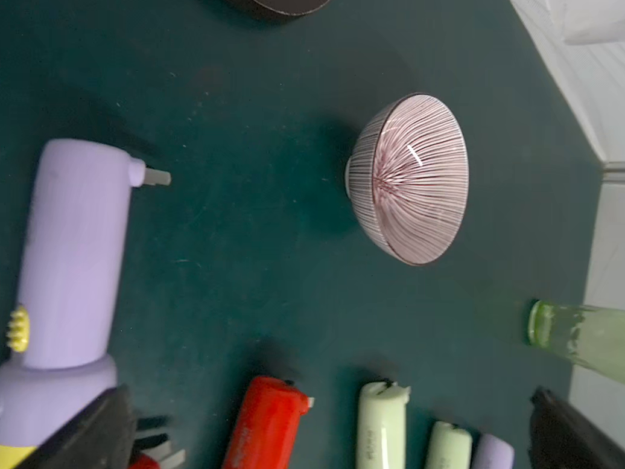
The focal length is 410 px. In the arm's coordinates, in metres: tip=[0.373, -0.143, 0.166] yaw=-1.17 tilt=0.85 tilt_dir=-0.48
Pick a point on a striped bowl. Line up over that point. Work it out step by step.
Striped bowl: pixel (408, 159)
Going straight down, the gripper lands at: (136, 296)
Error right in the picture ≈ 0.198 m
Error up in the picture ≈ 0.078 m
Picture right, in the arm's axes = (cos(yaw), sin(yaw)) = (cos(-1.17), sin(-1.17)) = (0.390, -0.921)
Picture up, in the arm's axes = (-sin(yaw), cos(yaw)) = (0.921, 0.390)
Move = error right × picture right + error up × picture up = 0.198 × (0.390, -0.921) + 0.078 × (0.921, 0.390) = (0.149, -0.152) m
Goal = tip + move = (0.373, -0.143) + (0.149, -0.152) = (0.522, -0.295) m
Distance to move = √(0.149² + (-0.152)²) = 0.213 m
Lined up already (within 0.02 m)? 0.213 ≥ 0.02, so no
